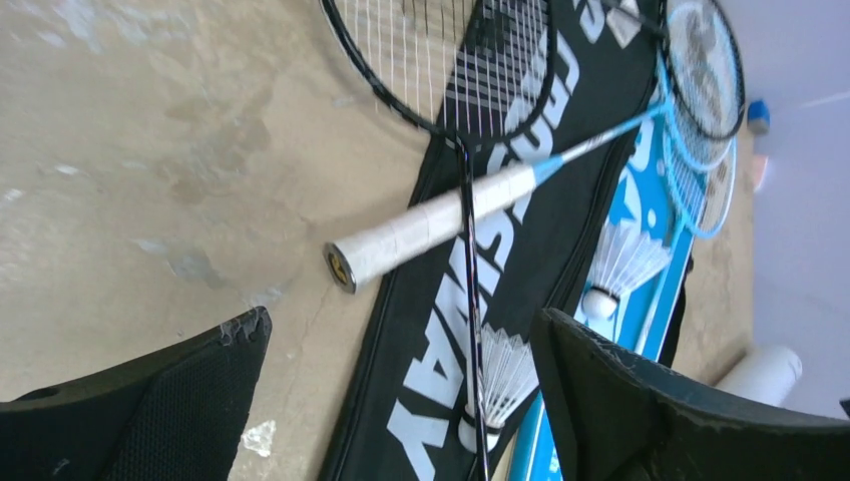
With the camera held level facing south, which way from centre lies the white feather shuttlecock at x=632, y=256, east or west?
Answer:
West
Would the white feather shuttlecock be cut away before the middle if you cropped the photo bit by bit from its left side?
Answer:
No
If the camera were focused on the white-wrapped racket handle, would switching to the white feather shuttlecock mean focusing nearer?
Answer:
No
